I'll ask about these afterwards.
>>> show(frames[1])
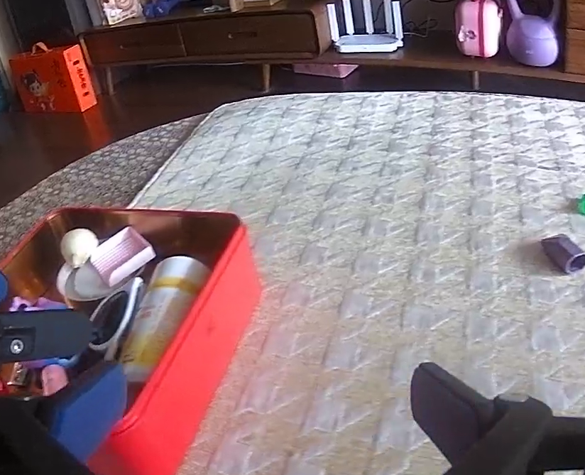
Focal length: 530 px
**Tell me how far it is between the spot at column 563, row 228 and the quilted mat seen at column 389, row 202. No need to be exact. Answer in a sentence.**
That's roughly 15 centimeters.

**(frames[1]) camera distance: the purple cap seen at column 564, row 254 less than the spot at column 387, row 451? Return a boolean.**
False

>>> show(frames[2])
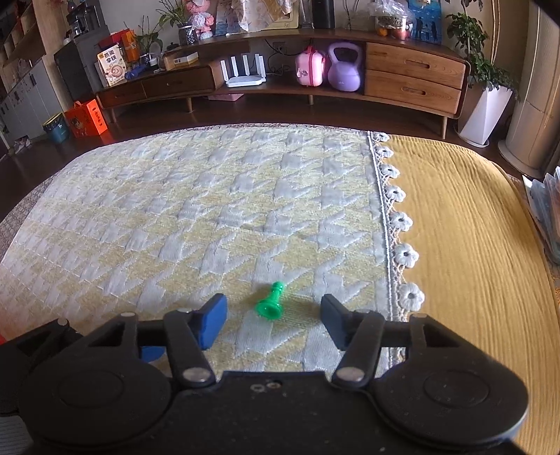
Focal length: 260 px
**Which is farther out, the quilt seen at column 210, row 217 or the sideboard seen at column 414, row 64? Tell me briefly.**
Looks like the sideboard.

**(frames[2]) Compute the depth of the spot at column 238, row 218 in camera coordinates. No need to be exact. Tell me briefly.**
Approximately 22 centimeters.

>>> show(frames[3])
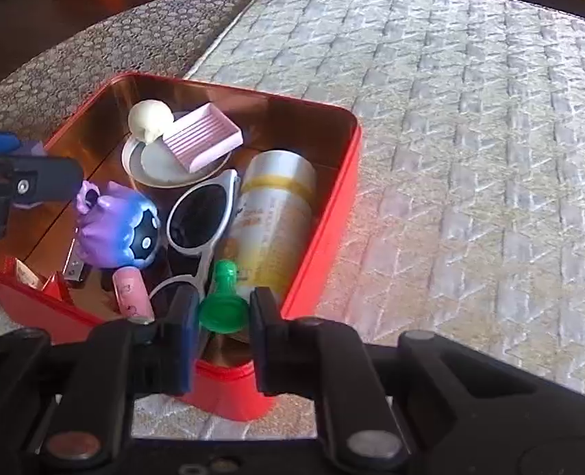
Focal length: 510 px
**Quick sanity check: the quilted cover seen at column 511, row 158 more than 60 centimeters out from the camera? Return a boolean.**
False

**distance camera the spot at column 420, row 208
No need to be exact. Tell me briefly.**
Roughly 34 centimeters from the viewpoint.

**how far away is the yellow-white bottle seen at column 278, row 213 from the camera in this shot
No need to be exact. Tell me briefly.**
About 27 centimeters from the camera.

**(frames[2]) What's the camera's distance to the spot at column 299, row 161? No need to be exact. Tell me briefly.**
Roughly 26 centimeters from the viewpoint.

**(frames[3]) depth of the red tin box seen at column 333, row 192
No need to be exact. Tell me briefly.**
26 centimeters from the camera.

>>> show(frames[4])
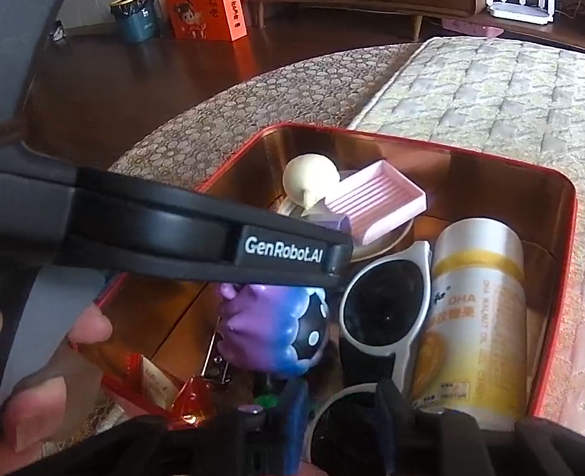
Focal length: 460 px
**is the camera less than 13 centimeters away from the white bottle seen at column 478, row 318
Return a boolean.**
False

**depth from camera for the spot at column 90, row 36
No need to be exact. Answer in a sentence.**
I'd say 314 centimeters.

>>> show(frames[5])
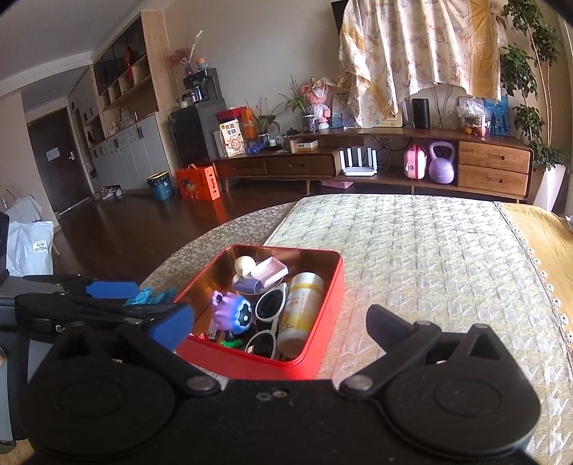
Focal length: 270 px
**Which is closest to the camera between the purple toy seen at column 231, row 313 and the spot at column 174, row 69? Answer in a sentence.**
The purple toy seen at column 231, row 313 is closest.

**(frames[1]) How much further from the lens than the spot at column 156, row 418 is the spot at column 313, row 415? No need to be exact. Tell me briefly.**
Around 4 centimeters, I think.

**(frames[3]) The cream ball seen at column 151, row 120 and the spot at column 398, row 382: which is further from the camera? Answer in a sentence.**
It would be the cream ball seen at column 151, row 120.

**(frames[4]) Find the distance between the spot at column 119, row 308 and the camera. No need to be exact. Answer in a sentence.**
The camera is 21 centimeters from the spot at column 119, row 308.

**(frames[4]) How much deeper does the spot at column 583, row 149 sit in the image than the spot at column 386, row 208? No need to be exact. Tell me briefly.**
Around 7 centimeters deeper.

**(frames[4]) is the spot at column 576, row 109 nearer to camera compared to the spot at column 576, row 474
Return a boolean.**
False

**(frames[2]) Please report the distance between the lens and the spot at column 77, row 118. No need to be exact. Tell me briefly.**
Close to 157 centimeters.

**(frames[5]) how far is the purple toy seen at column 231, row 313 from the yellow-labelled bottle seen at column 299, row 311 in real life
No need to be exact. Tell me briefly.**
About 8 centimeters apart.

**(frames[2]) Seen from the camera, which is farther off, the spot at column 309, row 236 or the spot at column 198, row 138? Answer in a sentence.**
The spot at column 198, row 138 is the farther one.

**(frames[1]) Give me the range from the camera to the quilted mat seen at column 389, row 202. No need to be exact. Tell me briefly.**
Roughly 46 centimeters.

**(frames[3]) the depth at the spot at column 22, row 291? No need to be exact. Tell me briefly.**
Roughly 23 centimeters from the viewpoint.

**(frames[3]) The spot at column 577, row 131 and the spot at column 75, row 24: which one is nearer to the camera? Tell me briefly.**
Going with the spot at column 577, row 131.

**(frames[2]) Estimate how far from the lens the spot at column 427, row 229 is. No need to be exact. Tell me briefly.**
Looks like 19 centimeters.

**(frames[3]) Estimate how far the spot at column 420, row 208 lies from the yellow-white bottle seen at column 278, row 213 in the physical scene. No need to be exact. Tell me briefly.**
~12 centimeters

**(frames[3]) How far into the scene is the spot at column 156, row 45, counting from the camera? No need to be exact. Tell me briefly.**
About 49 centimeters from the camera.

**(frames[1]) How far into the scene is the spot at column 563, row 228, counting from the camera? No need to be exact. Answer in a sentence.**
Its depth is about 39 centimeters.

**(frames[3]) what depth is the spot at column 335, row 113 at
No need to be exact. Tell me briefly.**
Somewhere near 31 centimeters.

